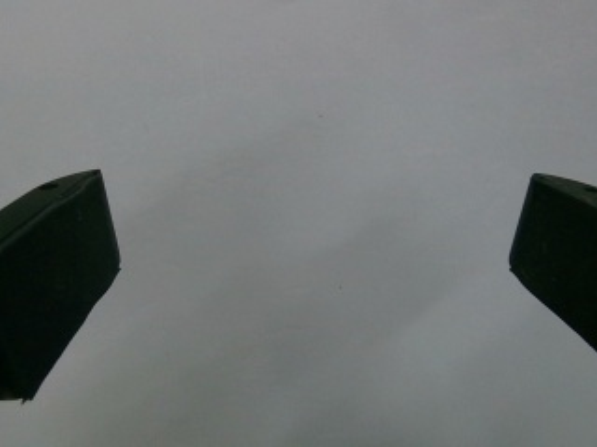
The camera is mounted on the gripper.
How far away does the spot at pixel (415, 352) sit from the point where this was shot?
around 6.2 inches
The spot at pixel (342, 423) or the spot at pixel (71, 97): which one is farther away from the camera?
the spot at pixel (71, 97)
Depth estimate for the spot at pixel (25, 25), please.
around 9.2 inches
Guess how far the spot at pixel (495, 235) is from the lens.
around 7.1 inches
